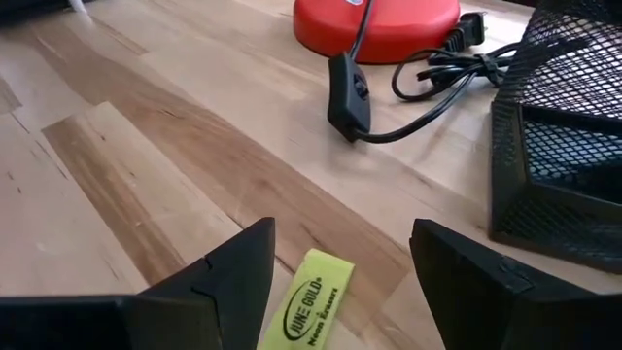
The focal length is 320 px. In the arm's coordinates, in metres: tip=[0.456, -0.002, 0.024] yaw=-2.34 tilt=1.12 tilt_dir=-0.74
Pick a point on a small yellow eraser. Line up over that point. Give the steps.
Small yellow eraser: at (298, 329)
Spot straight below the gripper: (348, 272)
Offset right in the image ~ -0.020 m
Offset up in the image ~ -0.022 m
Image right, in the arm's axes = (cos(yaw), sin(yaw)) = (cos(-2.34), sin(-2.34)) = (-0.696, -0.718)
Image up, in the arm's axes = (-sin(yaw), cos(yaw)) = (0.718, -0.696)
Move = offset right * image right + offset up * image up = -0.020 * (-0.696, -0.718) + (-0.022) * (0.718, -0.696) = (-0.002, 0.030) m
Target = tip + move = (0.456, -0.002) + (-0.002, 0.030) = (0.454, 0.028) m
Length of the move = sqrt((-0.002)**2 + 0.030**2) = 0.030 m
Lined up before the move (within 0.02 m)? 0.030 >= 0.02, so no
